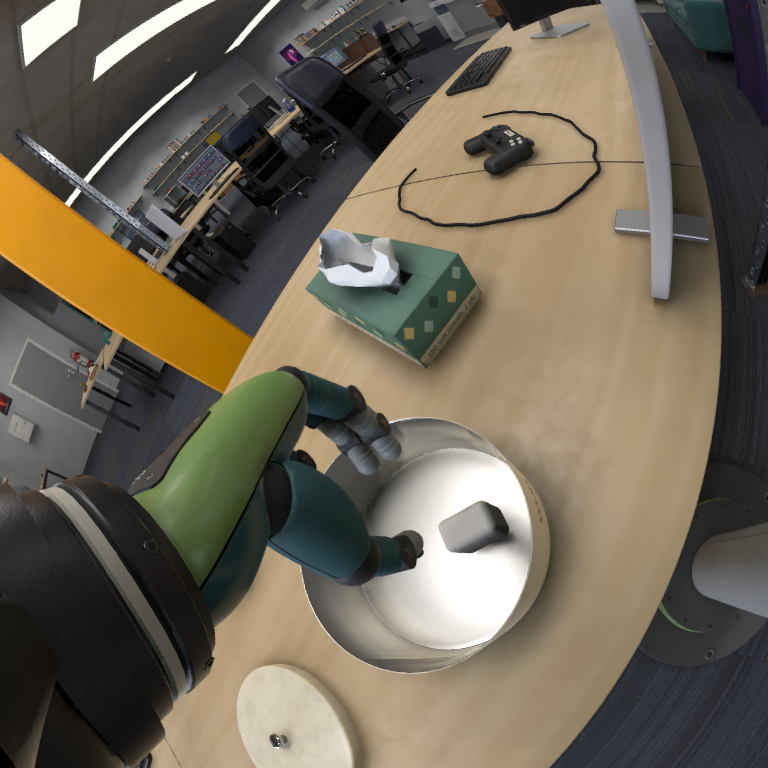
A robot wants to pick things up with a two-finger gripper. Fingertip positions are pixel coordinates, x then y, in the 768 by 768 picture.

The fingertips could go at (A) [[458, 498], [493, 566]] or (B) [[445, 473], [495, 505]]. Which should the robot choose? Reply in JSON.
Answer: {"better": "A", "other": "finger_hits_object"}

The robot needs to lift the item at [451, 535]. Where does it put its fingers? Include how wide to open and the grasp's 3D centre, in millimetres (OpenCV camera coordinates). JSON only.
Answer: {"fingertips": [[466, 504], [491, 556]], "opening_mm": 50, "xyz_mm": [77, 119, 262]}

